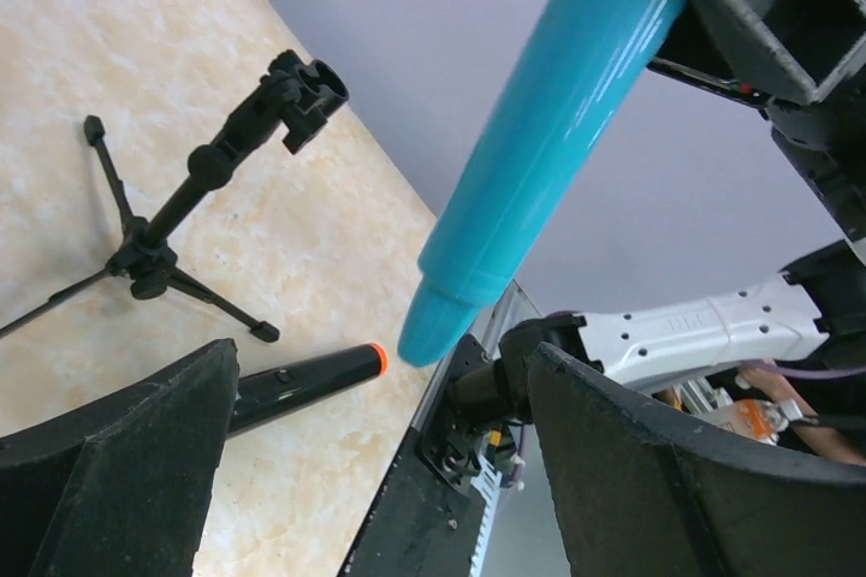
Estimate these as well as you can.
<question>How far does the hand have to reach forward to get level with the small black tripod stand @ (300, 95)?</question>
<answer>about 147 mm</answer>
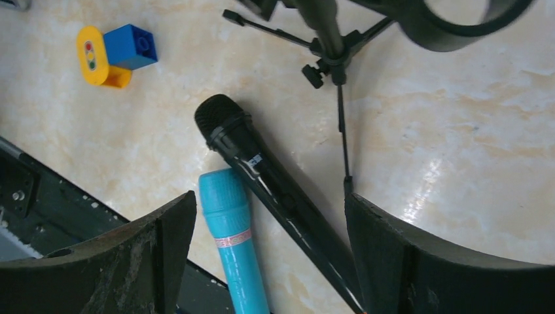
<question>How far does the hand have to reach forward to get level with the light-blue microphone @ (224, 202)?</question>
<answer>about 56 mm</answer>
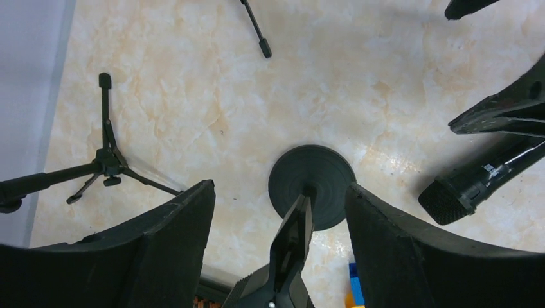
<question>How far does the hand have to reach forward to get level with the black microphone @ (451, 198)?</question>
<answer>about 64 mm</answer>
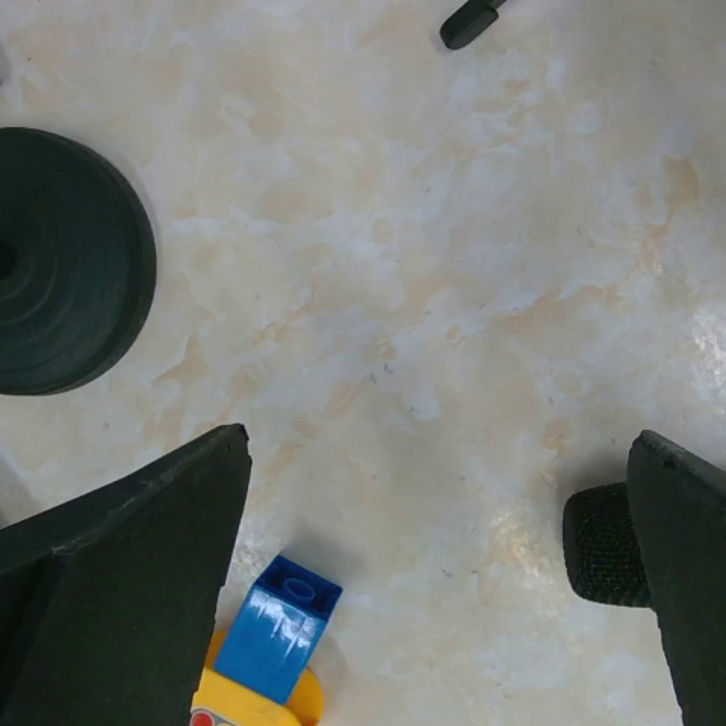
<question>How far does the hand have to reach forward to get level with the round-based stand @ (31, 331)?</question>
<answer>about 95 mm</answer>
